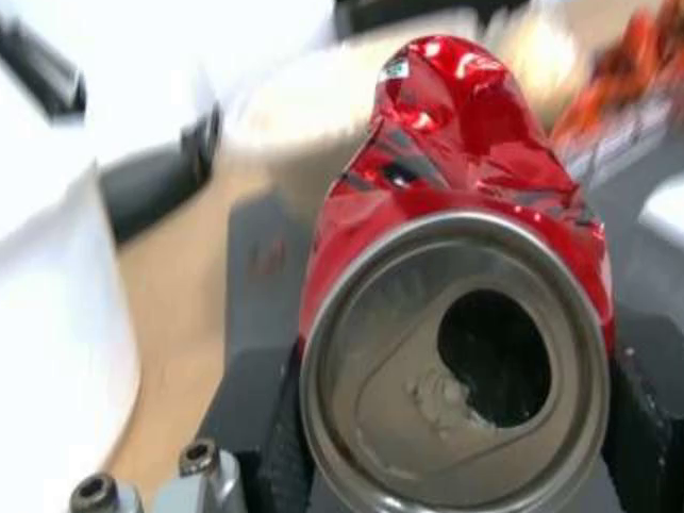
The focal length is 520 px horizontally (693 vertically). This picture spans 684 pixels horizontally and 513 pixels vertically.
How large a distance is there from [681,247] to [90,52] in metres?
0.602

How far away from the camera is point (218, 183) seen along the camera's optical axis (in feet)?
1.545

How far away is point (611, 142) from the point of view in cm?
26.5

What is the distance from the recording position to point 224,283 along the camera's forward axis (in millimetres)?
318

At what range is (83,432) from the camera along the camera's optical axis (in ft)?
0.723

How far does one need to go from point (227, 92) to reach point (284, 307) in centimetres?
39.4

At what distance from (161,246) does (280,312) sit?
0.566 ft

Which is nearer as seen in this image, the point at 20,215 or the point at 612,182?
the point at 20,215

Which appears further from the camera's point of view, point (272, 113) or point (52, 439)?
point (272, 113)

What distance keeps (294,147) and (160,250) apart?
194mm

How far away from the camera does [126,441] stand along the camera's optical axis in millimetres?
236

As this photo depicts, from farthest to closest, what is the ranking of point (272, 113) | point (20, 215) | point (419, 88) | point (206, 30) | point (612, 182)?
1. point (206, 30)
2. point (272, 113)
3. point (612, 182)
4. point (20, 215)
5. point (419, 88)

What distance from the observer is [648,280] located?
0.624 ft

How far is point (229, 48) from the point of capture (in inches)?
23.62

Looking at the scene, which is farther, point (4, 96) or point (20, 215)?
point (4, 96)

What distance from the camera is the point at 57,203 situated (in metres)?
0.198

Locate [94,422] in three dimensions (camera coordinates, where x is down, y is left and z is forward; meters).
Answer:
(0.052, 0.103, 0.226)

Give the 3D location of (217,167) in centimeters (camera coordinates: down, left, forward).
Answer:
(-6.3, 11.6, 51.3)

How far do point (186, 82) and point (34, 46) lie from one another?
0.171 meters

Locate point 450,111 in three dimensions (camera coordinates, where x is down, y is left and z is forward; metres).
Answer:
(-0.026, -0.026, 0.121)

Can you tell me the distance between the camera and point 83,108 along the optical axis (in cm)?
48.0

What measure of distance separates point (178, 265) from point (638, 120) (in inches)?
11.61

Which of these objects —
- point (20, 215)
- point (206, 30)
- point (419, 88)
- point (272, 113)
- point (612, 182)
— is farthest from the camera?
point (206, 30)
